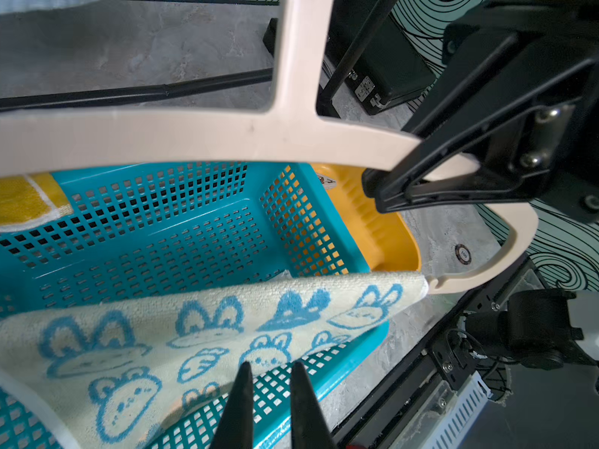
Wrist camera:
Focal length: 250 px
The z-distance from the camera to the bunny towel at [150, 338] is 12.1 cm.
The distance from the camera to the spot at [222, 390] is 20.6 cm.
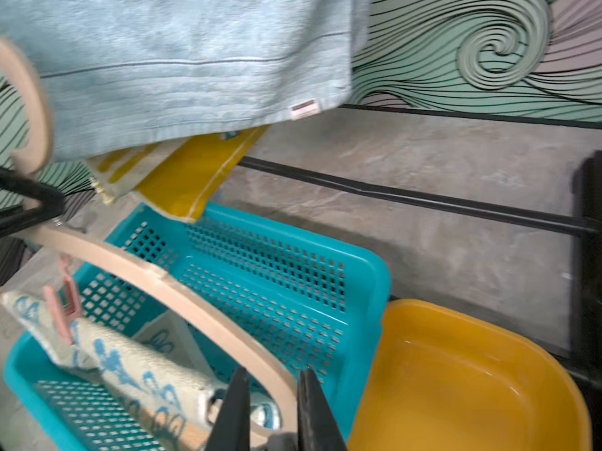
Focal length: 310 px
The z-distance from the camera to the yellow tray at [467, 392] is 32.8 cm.
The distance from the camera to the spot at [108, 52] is 24.6 cm.
